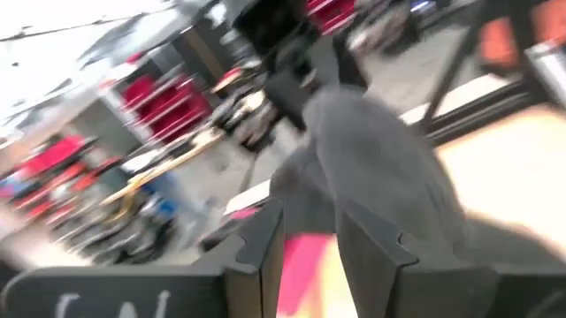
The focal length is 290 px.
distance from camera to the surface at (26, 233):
149.4 in
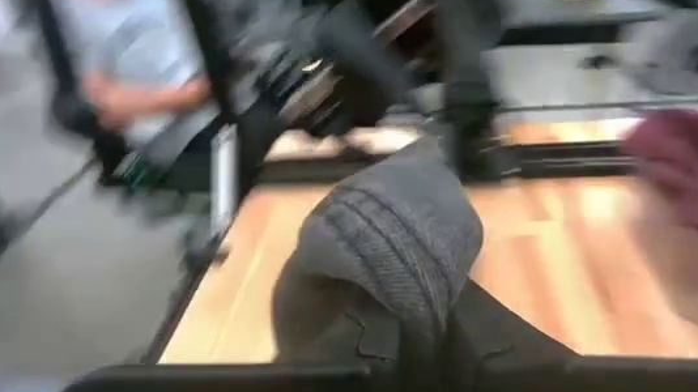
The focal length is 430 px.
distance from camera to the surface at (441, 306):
3.2 in
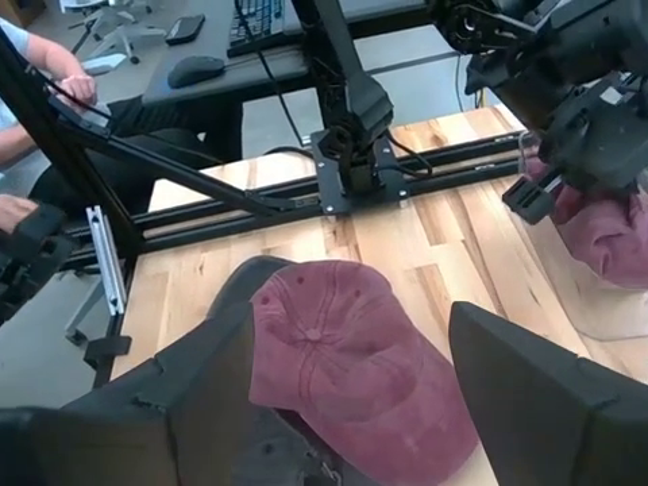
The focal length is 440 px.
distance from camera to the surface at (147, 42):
136.5 in
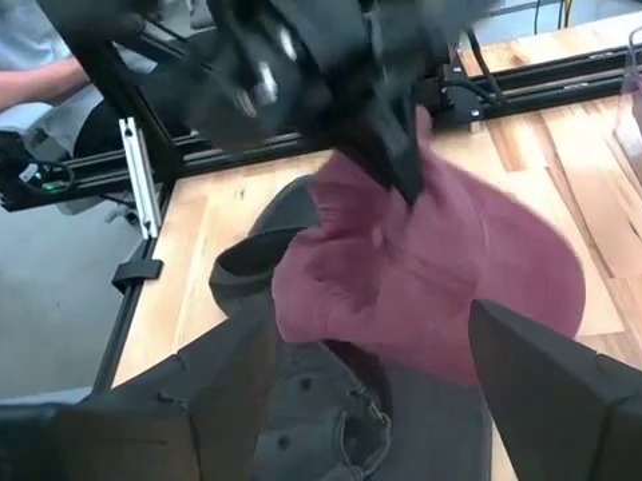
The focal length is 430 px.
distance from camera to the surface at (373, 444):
12.4 in
